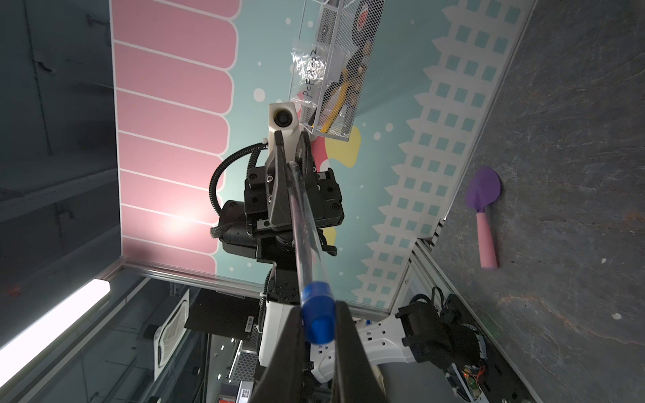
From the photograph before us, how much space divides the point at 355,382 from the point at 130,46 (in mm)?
795

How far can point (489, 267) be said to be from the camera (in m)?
0.426

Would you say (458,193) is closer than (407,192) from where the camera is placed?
Yes

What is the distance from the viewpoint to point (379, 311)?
805 millimetres

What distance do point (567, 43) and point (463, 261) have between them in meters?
0.413

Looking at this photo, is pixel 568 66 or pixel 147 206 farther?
pixel 147 206

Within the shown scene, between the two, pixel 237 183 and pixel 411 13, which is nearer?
pixel 411 13

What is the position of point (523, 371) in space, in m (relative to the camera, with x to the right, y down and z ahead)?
(0.320, 0.255, 0.350)

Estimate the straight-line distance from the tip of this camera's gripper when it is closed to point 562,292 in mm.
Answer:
423

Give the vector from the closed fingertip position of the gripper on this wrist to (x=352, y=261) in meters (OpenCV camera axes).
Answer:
(0.115, 0.154, 0.653)

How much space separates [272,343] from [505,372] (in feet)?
1.252

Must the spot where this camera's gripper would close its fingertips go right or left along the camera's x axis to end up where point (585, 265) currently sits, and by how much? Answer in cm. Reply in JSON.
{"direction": "right", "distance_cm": 35.9}

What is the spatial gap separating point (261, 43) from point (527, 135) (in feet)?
1.973

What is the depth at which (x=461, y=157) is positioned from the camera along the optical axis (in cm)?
64.1

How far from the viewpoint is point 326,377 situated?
0.416 m

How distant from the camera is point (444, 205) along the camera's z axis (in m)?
0.685

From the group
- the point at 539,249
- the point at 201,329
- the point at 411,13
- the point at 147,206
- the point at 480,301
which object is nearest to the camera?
the point at 539,249

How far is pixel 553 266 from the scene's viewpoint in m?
0.338

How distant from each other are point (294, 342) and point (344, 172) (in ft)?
1.960

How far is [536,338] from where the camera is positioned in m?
0.341

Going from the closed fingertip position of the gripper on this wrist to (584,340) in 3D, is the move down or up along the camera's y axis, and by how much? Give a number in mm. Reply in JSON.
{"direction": "down", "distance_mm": 123}

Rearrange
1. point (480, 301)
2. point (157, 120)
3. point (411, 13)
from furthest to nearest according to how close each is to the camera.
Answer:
point (157, 120)
point (411, 13)
point (480, 301)

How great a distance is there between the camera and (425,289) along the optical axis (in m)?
0.627

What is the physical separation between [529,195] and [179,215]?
0.859 meters

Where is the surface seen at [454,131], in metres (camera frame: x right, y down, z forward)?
(0.377, -0.162, 0.619)

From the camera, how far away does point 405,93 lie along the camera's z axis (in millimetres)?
590

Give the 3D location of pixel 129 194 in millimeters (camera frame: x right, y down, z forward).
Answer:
(-567, -1, 681)
